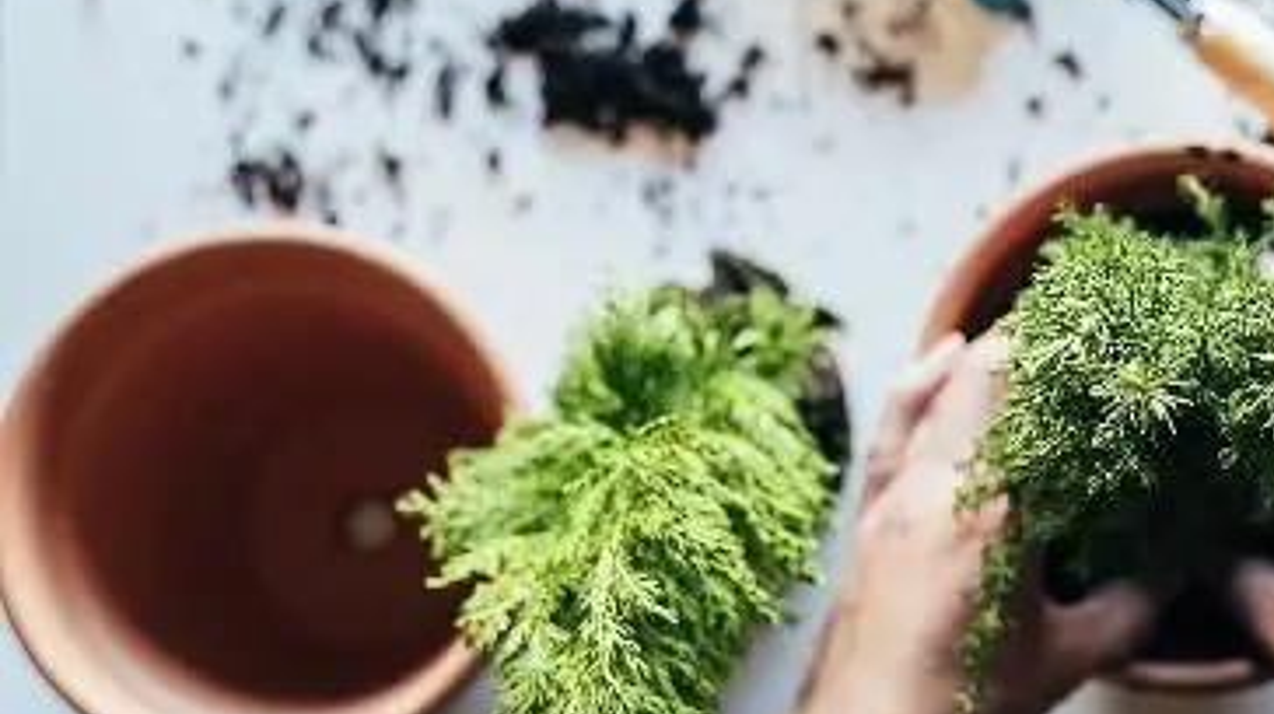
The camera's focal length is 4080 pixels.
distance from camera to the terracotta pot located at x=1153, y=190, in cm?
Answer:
118.0 cm
